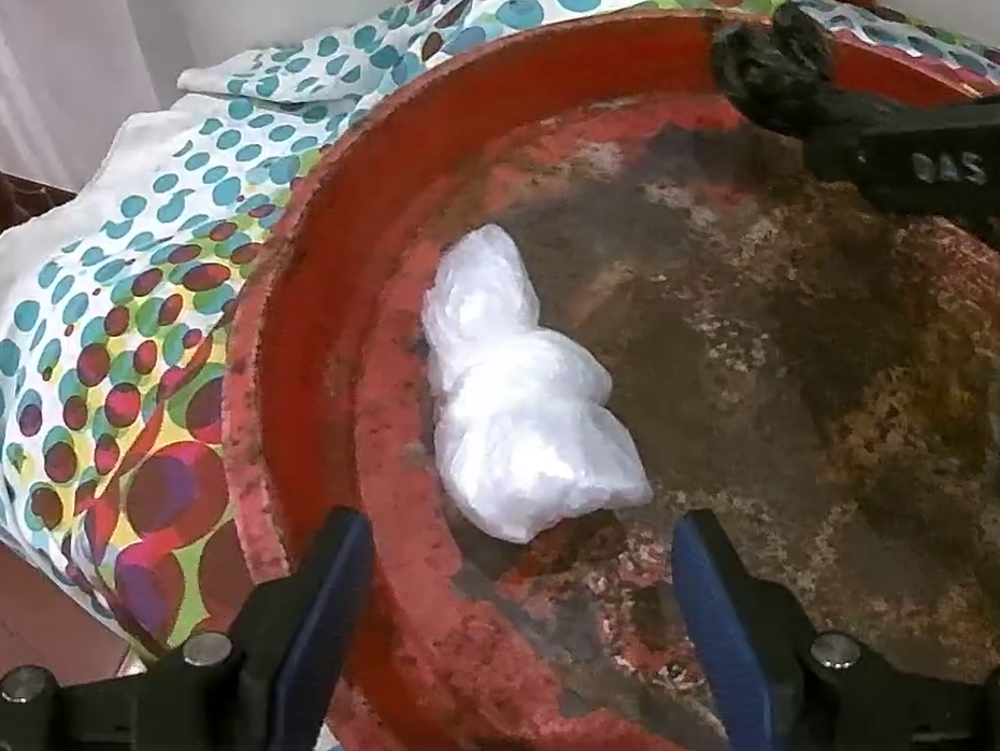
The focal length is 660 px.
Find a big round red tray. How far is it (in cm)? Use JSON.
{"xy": [522, 699], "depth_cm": 13.6}
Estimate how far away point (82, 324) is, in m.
0.335
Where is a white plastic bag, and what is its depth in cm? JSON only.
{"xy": [528, 442], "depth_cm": 13.1}
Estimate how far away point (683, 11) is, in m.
0.256
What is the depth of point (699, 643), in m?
0.096
